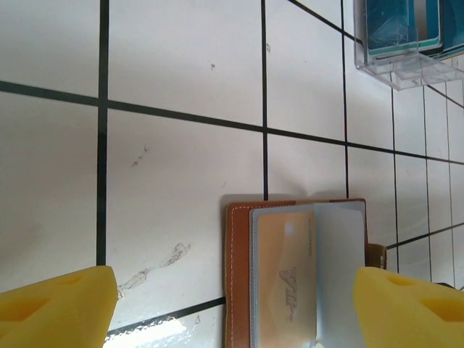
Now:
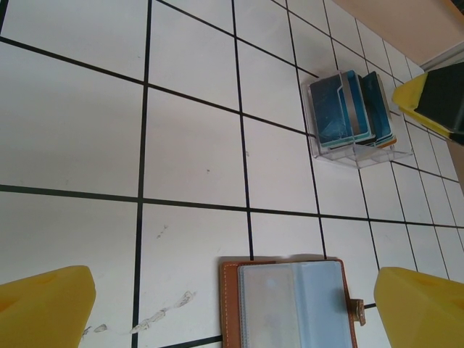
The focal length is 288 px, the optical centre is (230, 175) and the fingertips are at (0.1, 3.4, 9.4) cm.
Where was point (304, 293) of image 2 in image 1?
[325, 241]
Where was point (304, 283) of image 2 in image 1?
[326, 229]
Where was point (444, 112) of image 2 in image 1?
out of view
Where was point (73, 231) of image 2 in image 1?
out of view
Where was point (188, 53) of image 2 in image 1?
out of view
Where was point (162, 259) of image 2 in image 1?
[140, 200]
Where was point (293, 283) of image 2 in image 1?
[314, 229]
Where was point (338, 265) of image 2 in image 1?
[362, 206]
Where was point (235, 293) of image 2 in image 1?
[244, 244]
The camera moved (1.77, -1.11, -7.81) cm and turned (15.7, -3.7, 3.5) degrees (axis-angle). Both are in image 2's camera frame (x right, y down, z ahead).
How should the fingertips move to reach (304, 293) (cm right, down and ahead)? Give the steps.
In image 1: (325, 241)
Lens distortion: small
Without the rotation = (325, 241) rotated by (-15.7, 3.7, -3.5) degrees = (365, 327)
Shift in x = 365 - 304 = 61 px
Pixels from centre = 365 - 230 = 135 px
Depth = (focal length * move right - pixels from centre * move ahead) / shift = (288 * 1.77 - 135 * (-7.81)) / 61 = (509.76 - (-1054.35)) / 61 = 1564.11 / 61 = 25.6 cm
Right of the camera: about 6.7 cm
Down from the camera: about 10.6 cm
Offset = (right, down, depth) - fingertips = (6.7, 10.6, 25.6) - (0.1, 3.4, 9.4) = (6.6, 7.2, 16.2) cm
Between the fingers? no
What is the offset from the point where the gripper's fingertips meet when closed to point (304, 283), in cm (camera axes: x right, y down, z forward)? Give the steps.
In image 1: (326, 229)
Lens distortion: small
Without the rotation = (326, 229) rotated by (-15.7, 3.7, -3.5) degrees = (364, 312)
Shift in x = 364 - 304 = 60 px
Pixels from centre = 364 - 230 = 134 px
Depth = (focal length * move right - pixels from centre * move ahead) / shift = (288 * 1.77 - 134 * (-7.81)) / 60 = (509.76 - (-1046.54)) / 60 = 1556.3 / 60 = 25.9 cm
Right of the camera = (x - centre x) * depth / focal length = (304 - 230) * 25.9 / 288 = 6.7 cm
Down from the camera = (y - centre y) * depth / focal length = (283 - 175) * 25.9 / 288 = 9.7 cm
Offset = (right, down, depth) - fingertips = (6.7, 9.7, 25.9) - (0.1, 3.4, 9.4) = (6.6, 6.3, 16.5) cm
Between the fingers? no
